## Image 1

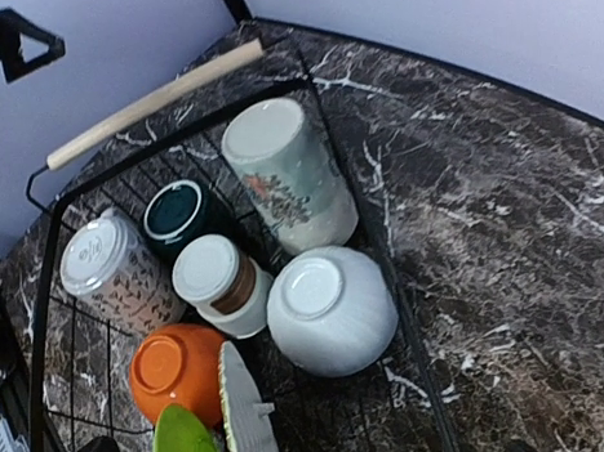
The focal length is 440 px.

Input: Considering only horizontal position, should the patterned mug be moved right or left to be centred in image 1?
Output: right
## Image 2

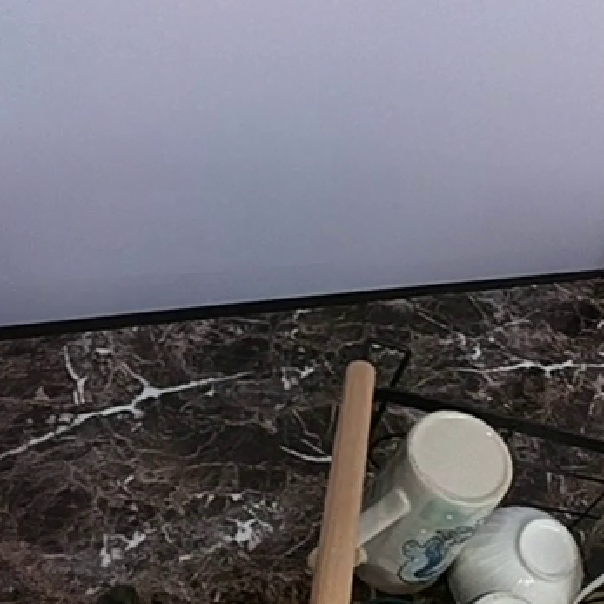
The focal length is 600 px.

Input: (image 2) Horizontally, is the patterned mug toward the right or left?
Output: right
